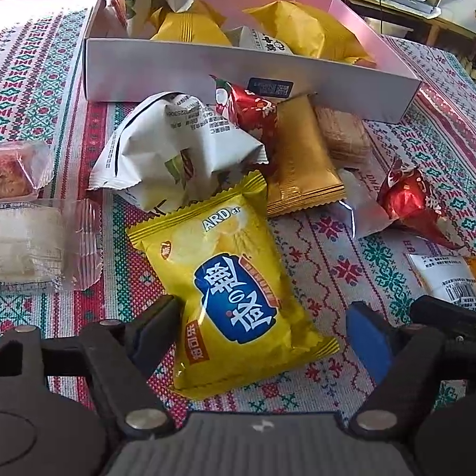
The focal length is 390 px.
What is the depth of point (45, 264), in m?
0.138
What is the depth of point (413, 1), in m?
1.081
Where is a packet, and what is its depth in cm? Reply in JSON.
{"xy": [214, 255], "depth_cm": 13.7}
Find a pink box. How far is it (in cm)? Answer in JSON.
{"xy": [123, 71], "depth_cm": 21.5}
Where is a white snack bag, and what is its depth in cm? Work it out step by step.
Location: (170, 153)
Edge pixels: (147, 210), (214, 112)
Size in pixels = √((214 − 147)² + (210 − 112)²) = 119 px
Physical size ≈ 5.1 cm
Distance = focal length × physical size ÷ size in pixels = 390 × 5.1 ÷ 119 = 16.7 cm
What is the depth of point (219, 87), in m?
0.213
